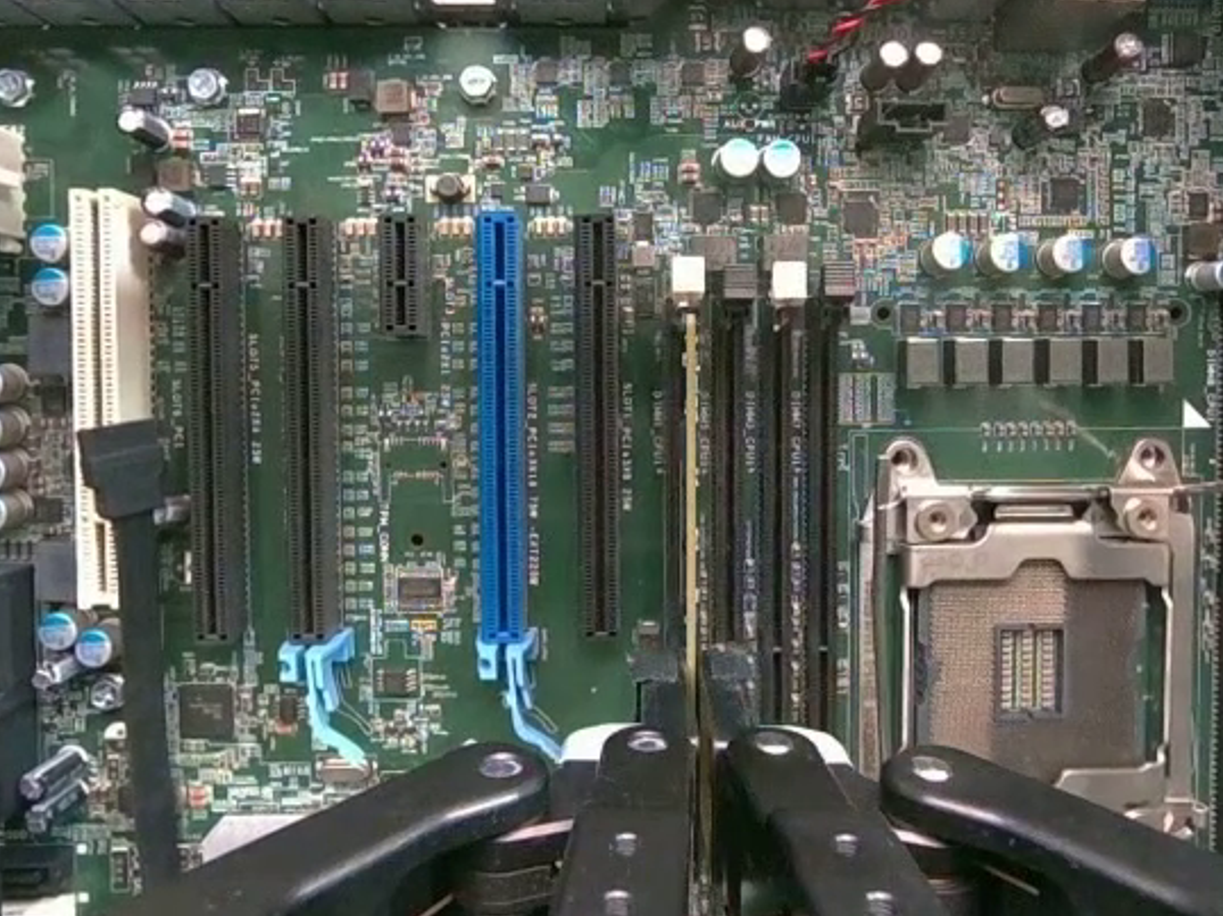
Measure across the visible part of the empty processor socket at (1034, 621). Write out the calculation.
Real size ≈ 7.0 cm
Edge pixels: (882, 619), (1192, 625)
Size in the image = √((1192 - 882)² + (625 - 619)²) = 310 px
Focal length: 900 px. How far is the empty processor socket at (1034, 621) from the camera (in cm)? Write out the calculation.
Distance from the camera = focal length × real size / size in the image = 900 × 7.0 / 310 = 20.3 cm
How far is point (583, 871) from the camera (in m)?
0.08
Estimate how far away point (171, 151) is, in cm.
19.2
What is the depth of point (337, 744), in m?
0.18
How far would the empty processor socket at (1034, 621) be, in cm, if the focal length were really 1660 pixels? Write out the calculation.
Distance from the camera = focal length × real size / size in the image = 1660 × 7.0 / 310 = 37.5 cm
